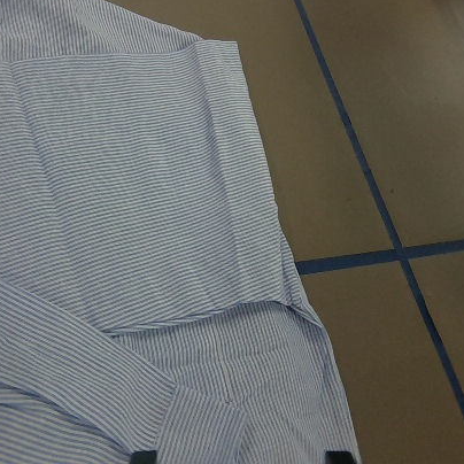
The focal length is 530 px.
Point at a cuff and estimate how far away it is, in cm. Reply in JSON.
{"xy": [202, 426], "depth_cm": 28.4}
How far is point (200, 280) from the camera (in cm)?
33.4
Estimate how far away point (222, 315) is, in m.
0.334
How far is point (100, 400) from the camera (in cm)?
26.4
